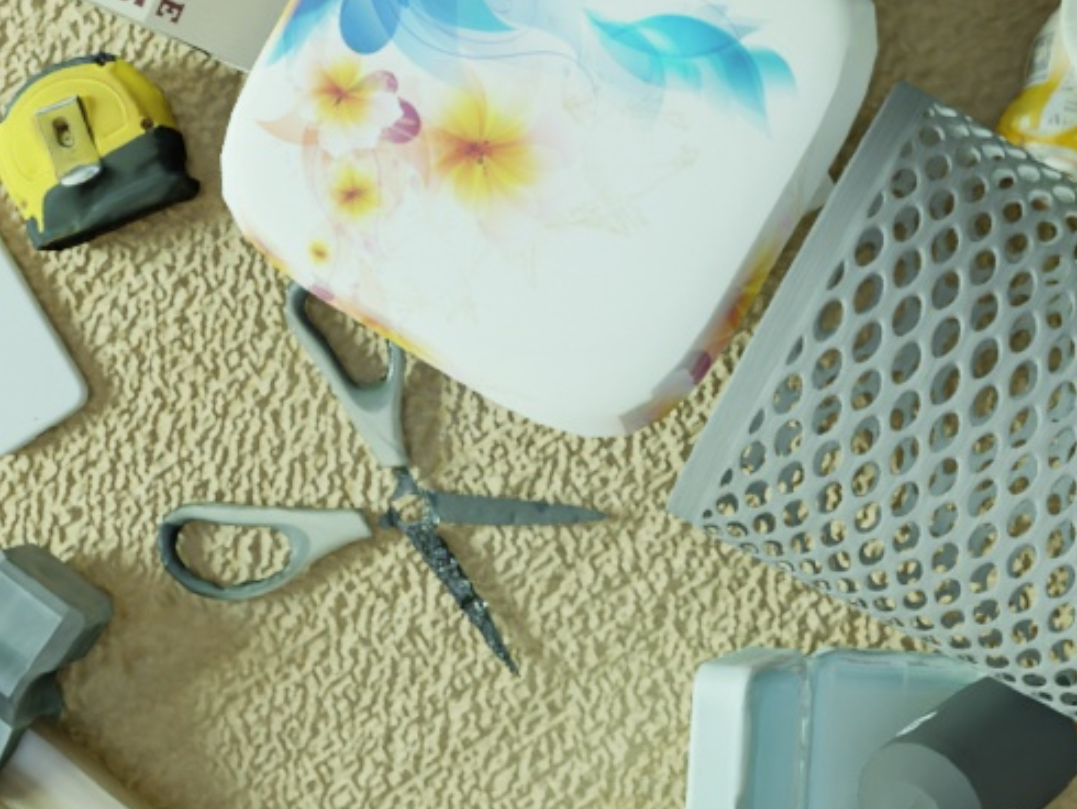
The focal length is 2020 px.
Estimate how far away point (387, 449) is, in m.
0.723
